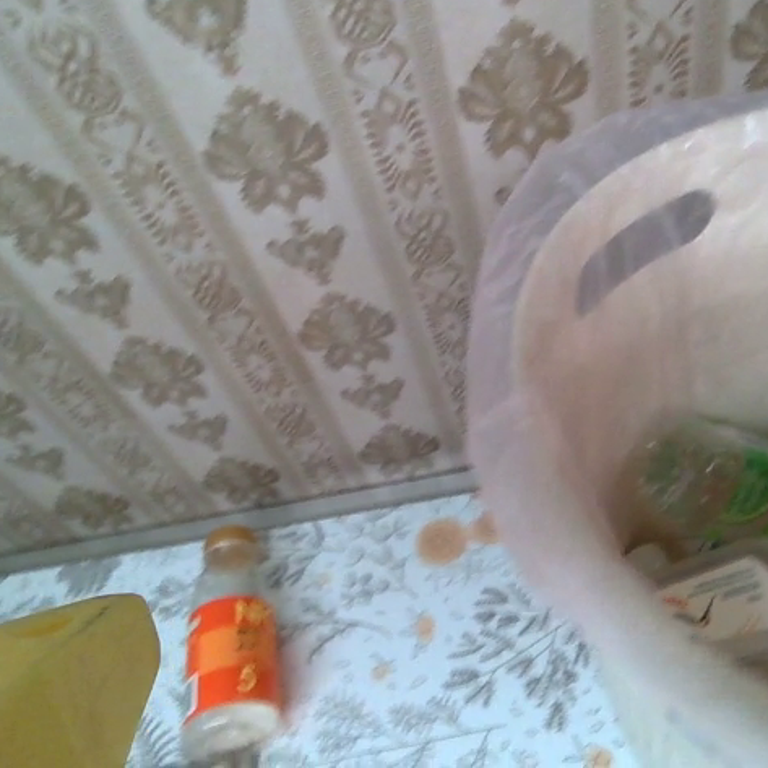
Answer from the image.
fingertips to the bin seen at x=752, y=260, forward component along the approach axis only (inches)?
Around 9.1 in forward.
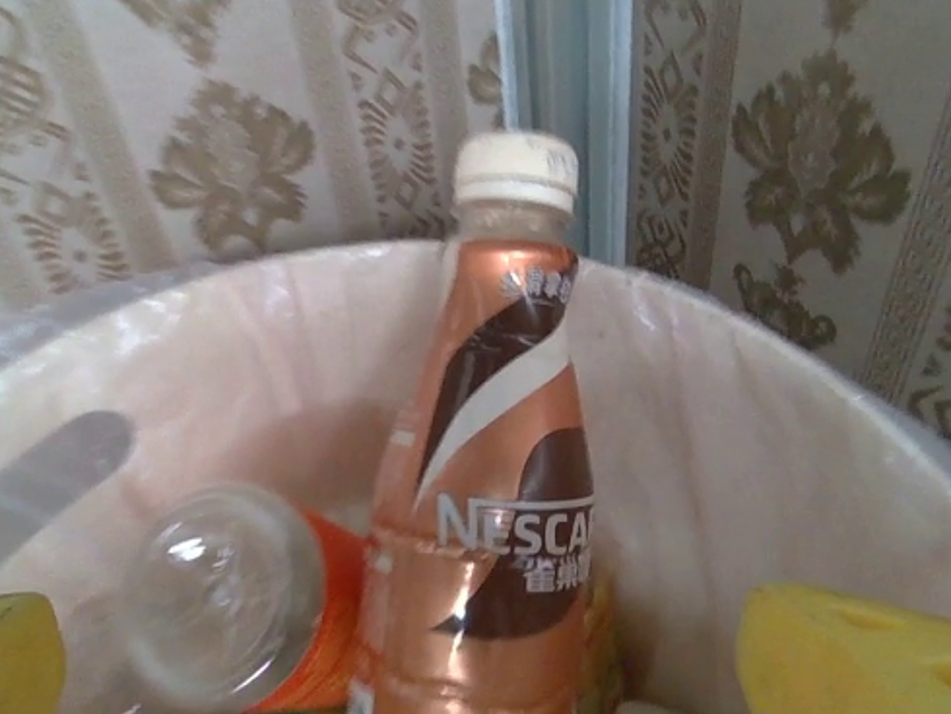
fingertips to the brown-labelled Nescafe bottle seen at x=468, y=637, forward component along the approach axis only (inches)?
Around 2.0 in forward.
